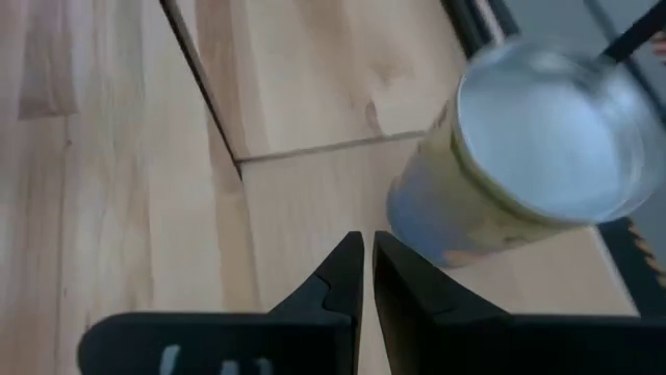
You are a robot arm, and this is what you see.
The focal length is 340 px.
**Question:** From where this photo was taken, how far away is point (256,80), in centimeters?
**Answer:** about 27.5 cm

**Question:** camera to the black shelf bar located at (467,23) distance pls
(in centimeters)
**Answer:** about 30.0 cm

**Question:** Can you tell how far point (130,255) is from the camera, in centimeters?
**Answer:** about 21.9 cm

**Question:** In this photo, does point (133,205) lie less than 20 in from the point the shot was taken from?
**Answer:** yep

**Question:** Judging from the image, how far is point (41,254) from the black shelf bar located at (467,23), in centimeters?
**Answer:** about 37.1 cm

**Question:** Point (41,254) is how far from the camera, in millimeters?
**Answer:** about 214 mm

